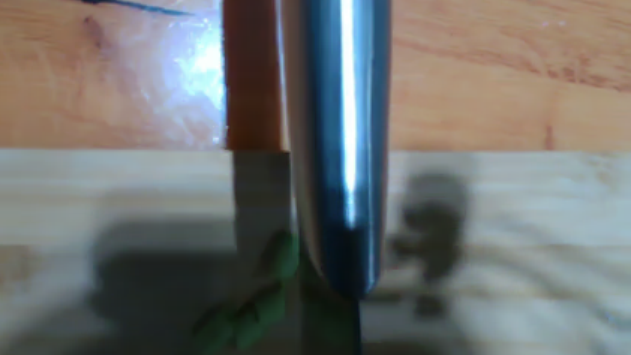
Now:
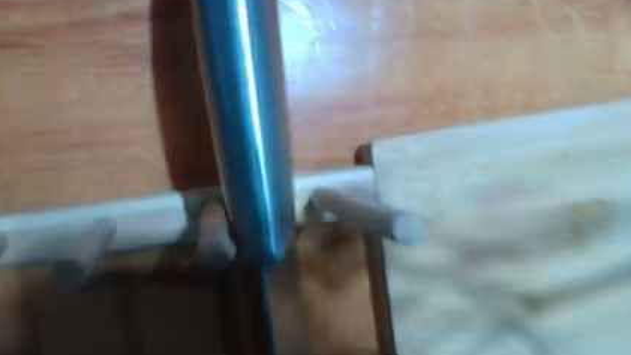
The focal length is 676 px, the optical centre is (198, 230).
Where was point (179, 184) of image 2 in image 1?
out of view
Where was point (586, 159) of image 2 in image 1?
[7, 202]
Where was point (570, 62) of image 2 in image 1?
[33, 101]
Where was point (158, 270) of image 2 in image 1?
out of view
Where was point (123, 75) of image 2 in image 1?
out of view
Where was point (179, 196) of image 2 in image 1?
out of view
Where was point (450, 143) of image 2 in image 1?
out of view
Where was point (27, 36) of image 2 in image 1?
out of view
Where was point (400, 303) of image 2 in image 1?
out of view
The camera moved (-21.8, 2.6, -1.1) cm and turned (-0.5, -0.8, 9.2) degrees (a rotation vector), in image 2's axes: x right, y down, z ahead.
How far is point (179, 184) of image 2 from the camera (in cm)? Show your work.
Same point in image 1: out of view, so can't triangulate
Depth by eye ~ 27.7 cm
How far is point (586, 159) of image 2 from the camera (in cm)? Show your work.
Same point in image 1: (7, 202)
Lens distortion: small
With the camera's turn undone = (7, 202) rotated by (0.5, 0.8, -9.2) degrees = (15, 226)
Parallax in x = 15 - 586 = -571 px
Pixels from centre = 15 - 198 = -183 px
Depth = (focal length * move right - pixels from centre * move ahead) / parallax = (676 * (-21.8) - (-183) * (-1.1)) / (-571) = (-14736.8 - 201.3) / (-571) = -14938.1 / (-571) = 26.2 cm
